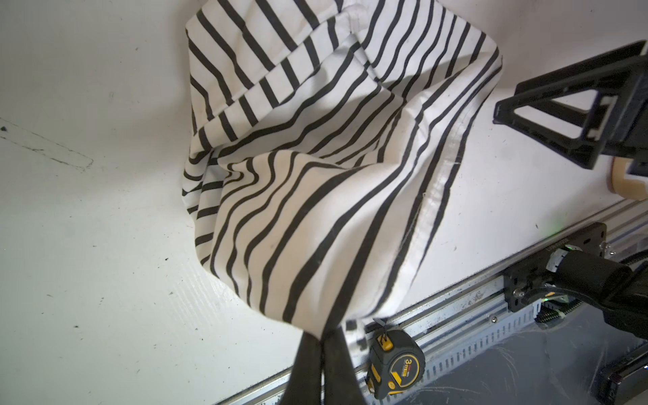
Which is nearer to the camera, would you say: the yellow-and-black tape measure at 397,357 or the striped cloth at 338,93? striped cloth
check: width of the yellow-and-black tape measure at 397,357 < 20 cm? Yes.
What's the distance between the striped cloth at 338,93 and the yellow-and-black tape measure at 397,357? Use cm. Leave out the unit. 27.6
